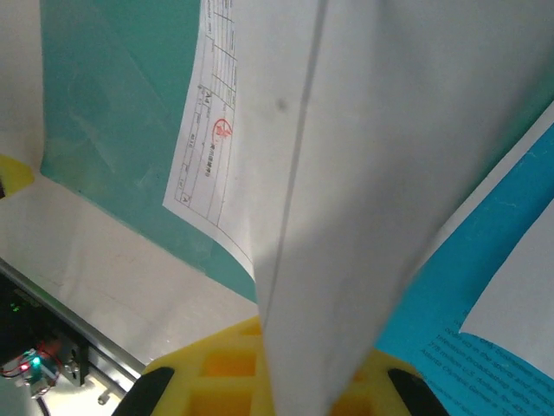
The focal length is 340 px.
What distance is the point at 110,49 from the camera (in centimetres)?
22.6

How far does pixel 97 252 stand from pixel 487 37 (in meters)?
0.313

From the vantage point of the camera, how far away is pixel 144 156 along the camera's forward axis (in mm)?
238

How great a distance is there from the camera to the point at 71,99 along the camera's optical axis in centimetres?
25.9

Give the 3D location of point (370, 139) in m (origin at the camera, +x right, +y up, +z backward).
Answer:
(0.045, 0.033, -0.161)

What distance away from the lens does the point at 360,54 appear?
15.3 cm

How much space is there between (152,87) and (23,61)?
0.475 feet

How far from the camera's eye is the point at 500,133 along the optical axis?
13.9cm

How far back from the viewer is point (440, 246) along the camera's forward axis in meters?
0.160

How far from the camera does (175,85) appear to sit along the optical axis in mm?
209

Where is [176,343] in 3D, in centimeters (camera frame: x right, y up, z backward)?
(-8.3, -11.3, -28.3)

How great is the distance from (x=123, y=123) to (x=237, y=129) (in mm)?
98

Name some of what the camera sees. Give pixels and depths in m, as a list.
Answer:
- small round red stamp [223,129]: 0.200 m
- bright blue sheet [450,342]: 0.171 m
- thin white printed paper sheet [207,172]: 0.215 m

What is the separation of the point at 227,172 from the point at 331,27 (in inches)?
3.83

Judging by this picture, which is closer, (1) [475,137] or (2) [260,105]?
(1) [475,137]

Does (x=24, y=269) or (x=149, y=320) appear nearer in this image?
(x=149, y=320)

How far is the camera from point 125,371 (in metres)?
0.337

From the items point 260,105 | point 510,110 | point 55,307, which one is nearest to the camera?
point 510,110
